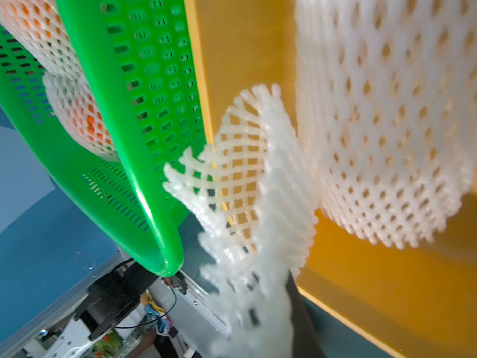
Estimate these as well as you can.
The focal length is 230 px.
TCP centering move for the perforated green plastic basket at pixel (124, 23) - Left by 54 millimeters, up by 89 millimeters
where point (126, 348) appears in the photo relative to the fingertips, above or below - Below
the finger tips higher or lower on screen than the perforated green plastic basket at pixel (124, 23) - Lower
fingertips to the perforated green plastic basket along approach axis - 36 millimeters
